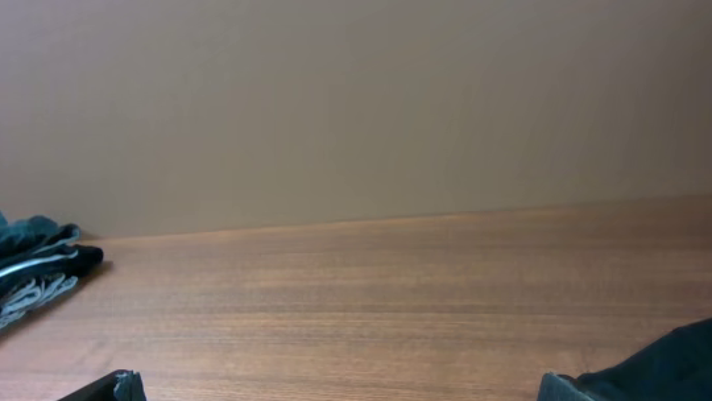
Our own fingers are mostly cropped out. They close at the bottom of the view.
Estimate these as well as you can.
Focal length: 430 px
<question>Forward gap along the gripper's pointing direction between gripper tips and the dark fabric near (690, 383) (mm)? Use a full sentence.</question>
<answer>The approach depth from the fingertips to the dark fabric near (690, 383) is about 150 millimeters.</answer>
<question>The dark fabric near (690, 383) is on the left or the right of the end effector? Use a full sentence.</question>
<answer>Relative to the gripper, the dark fabric near (690, 383) is on the right.</answer>
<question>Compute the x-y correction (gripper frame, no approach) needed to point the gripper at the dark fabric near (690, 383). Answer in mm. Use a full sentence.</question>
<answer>The in-plane displacement from the gripper axis to the dark fabric near (690, 383) amounts to 235 millimeters to the right and 139 millimeters down.</answer>
